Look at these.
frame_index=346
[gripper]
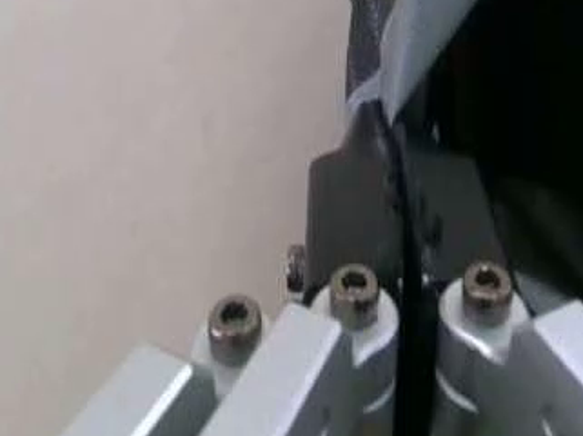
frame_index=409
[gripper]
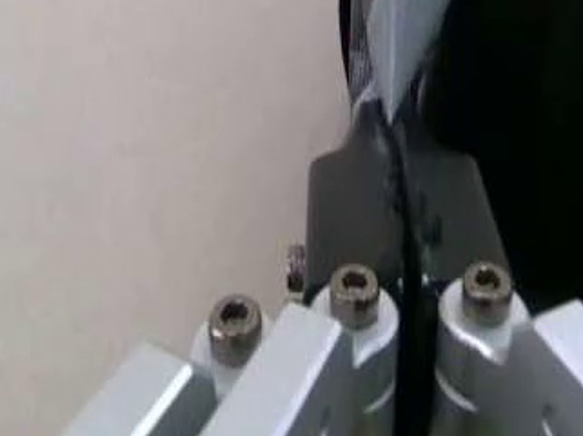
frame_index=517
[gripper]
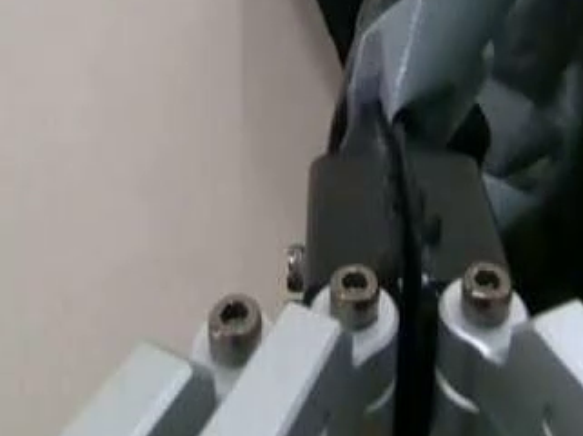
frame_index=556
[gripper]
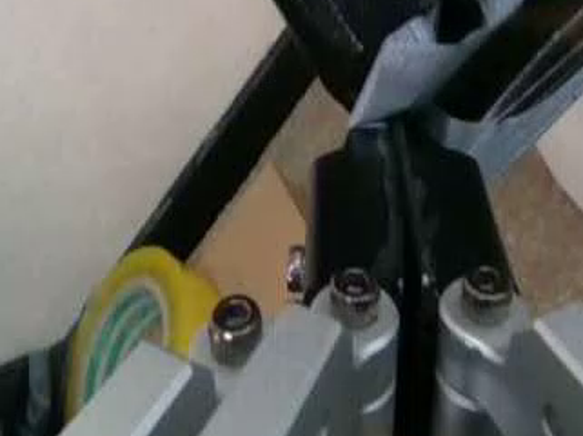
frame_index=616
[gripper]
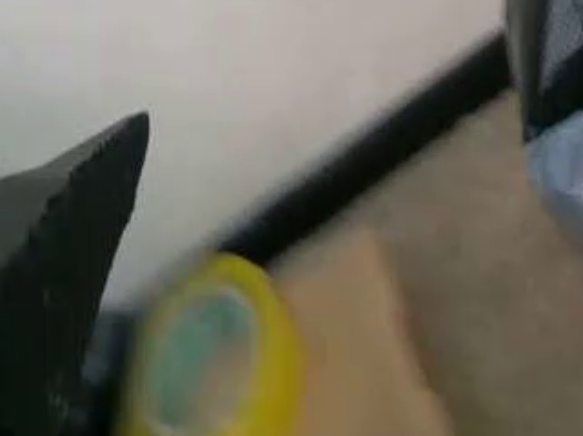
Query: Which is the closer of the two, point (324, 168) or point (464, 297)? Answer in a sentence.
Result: Point (464, 297) is closest.
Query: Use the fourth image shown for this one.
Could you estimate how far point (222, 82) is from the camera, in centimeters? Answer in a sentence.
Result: That's 49.2 cm.
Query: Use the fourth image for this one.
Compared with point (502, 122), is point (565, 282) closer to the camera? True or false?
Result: false
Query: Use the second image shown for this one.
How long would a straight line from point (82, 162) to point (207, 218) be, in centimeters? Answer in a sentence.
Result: They're about 6.8 cm apart.
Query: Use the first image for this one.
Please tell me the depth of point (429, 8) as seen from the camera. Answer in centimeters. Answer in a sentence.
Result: Its depth is about 11.4 cm.
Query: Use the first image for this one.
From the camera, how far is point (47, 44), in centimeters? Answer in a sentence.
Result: That's 30.2 cm.
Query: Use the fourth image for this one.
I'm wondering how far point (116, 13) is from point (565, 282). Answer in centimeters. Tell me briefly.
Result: Roughly 33.3 cm.
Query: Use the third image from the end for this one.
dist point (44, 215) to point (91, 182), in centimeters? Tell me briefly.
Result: About 3.3 cm, straight-line.
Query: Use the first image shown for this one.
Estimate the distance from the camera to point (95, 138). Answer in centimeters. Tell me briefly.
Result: About 31.3 cm from the camera.
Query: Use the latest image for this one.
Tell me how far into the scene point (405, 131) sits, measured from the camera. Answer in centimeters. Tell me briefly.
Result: 50.8 cm from the camera.
